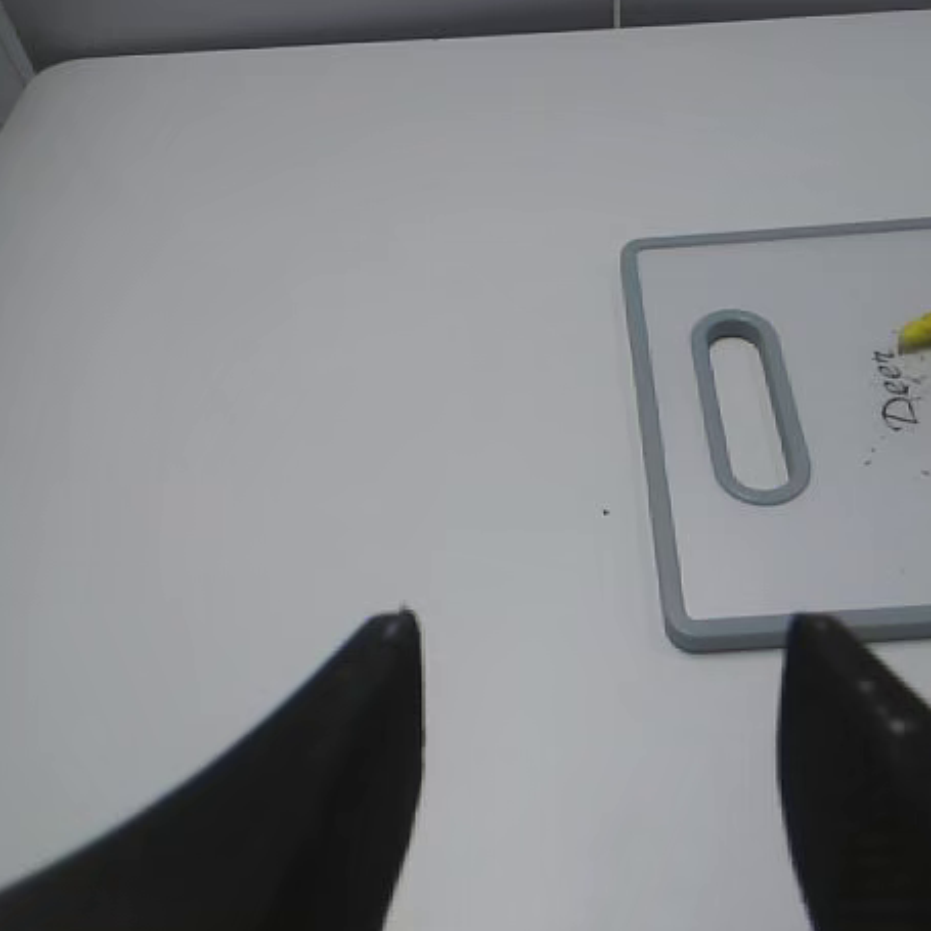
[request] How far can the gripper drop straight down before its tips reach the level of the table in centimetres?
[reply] ~23.2 cm
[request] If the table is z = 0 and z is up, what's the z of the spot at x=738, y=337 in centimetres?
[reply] ~0.0 cm
